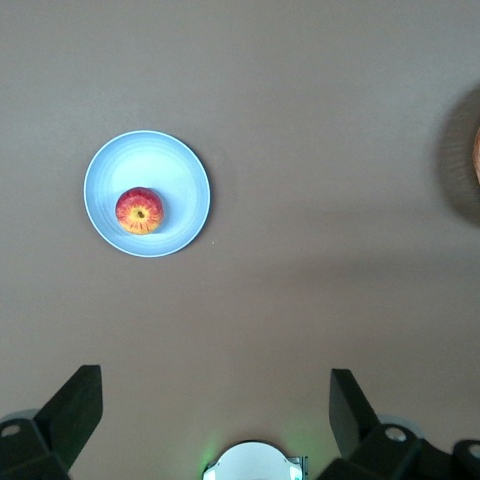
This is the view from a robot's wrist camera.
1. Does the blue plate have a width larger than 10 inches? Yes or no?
No
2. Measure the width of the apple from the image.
2.7 inches
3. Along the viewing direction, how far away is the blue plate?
24.2 inches
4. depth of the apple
22.5 inches
